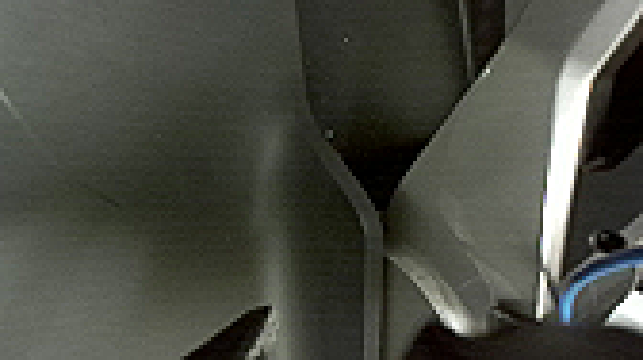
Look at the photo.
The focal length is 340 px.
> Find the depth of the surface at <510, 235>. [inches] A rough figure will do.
roughly 5 in
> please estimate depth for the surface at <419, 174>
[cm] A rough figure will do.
roughly 15 cm
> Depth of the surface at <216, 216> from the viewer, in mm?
roughly 154 mm
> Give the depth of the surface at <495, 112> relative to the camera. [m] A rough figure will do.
roughly 0.13 m
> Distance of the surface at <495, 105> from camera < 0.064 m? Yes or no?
no
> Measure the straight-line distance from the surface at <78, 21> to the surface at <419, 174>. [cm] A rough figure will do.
roughly 14 cm
